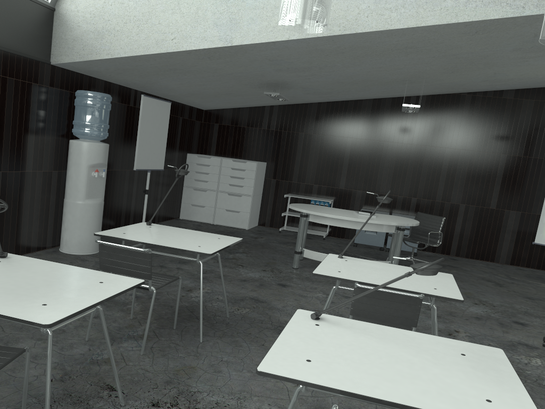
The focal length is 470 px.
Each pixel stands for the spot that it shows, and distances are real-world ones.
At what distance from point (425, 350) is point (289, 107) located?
22.5 ft

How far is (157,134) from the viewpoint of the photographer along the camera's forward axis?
252 inches

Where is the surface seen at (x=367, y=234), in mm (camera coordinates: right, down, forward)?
(1531, 485, 7605)

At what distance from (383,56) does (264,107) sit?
3.71 metres

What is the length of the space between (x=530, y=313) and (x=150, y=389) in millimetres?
4166

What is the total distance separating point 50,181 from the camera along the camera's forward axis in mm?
5133

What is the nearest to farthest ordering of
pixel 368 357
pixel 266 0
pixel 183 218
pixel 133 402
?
1. pixel 368 357
2. pixel 133 402
3. pixel 266 0
4. pixel 183 218

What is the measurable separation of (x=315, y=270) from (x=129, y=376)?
1277 mm

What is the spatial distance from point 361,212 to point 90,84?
353 centimetres

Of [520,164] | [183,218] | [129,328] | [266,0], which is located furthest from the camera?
[183,218]

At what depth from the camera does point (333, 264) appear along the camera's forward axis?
3241 mm

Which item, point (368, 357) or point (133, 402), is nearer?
point (368, 357)

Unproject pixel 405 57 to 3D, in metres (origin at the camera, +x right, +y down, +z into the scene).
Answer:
(1.42, -1.58, 5.05)

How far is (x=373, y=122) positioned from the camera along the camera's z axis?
26.2ft

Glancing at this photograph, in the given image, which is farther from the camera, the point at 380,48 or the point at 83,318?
the point at 380,48

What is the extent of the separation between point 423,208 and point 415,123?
1414mm

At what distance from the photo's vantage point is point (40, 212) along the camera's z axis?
5.05 m

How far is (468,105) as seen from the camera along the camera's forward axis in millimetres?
7616

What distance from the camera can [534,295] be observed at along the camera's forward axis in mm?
5808

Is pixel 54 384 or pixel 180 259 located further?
pixel 180 259

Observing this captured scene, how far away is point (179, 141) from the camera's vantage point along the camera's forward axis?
7.97 metres

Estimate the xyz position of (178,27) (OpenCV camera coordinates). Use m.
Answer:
(-0.90, -1.68, 4.51)

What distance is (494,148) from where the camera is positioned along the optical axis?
24.8 ft
